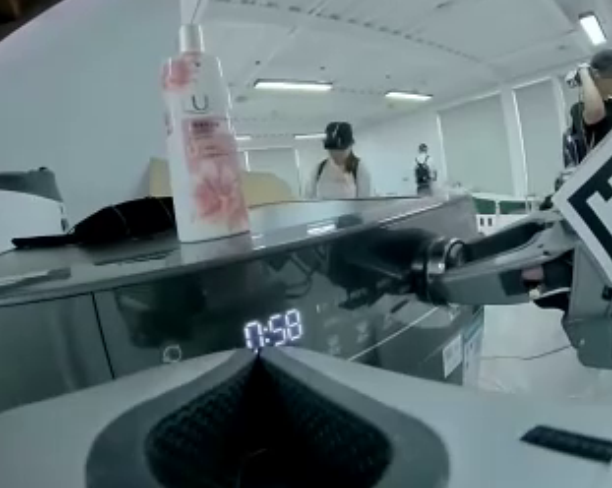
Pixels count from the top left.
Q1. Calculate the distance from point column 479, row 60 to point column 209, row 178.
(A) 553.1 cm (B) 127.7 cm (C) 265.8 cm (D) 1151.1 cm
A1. (A)

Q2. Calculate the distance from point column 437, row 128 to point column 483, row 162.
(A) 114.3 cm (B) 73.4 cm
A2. (A)

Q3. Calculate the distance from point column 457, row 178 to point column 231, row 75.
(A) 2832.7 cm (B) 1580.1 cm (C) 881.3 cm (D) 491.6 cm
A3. (D)

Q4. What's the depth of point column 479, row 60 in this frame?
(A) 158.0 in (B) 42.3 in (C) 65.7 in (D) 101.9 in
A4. (A)

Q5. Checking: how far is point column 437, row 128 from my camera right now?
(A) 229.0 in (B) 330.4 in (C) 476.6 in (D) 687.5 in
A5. (A)

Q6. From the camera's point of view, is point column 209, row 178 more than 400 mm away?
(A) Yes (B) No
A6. (B)

